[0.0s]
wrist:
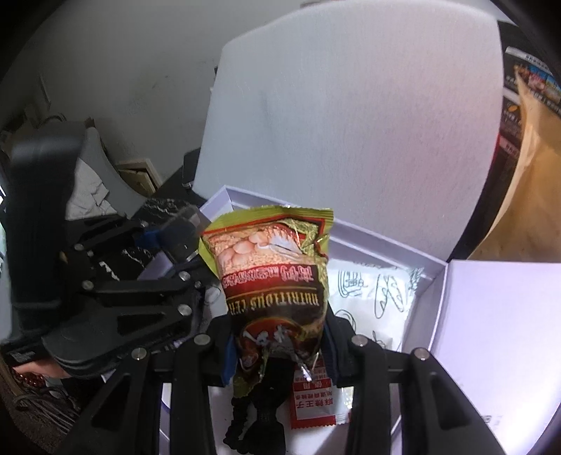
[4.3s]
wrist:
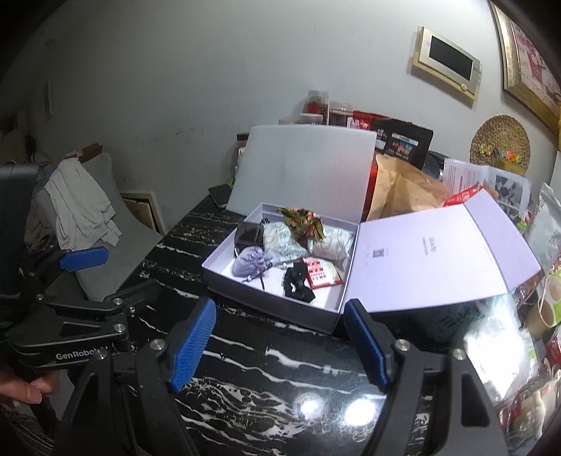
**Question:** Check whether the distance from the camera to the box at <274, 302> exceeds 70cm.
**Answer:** nope

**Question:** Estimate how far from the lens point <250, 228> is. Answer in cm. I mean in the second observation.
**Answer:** 40.4cm

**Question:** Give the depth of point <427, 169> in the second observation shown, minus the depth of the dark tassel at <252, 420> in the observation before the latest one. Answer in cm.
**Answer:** 23.8cm

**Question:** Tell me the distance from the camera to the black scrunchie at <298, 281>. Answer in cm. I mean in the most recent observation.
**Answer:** 36.3cm

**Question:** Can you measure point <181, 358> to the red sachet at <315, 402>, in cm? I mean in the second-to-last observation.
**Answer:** 11.3cm

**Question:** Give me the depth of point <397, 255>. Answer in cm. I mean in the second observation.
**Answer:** 28.8cm

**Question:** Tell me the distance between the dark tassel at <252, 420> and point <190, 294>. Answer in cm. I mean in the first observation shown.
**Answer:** 11.5cm

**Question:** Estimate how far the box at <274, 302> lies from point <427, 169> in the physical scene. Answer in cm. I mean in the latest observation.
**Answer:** 40.9cm

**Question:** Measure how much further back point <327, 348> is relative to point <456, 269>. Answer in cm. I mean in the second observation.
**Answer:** 7.4cm

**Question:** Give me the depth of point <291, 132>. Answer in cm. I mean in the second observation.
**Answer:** 45.2cm

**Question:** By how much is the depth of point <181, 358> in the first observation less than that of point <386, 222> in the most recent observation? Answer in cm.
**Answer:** 30.9cm

